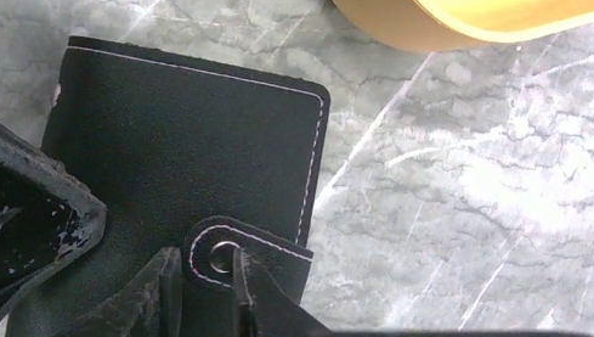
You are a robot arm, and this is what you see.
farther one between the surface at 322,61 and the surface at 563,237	surface at 563,237
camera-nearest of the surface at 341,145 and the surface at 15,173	surface at 15,173
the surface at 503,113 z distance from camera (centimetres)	19.8
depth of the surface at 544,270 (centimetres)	21.3
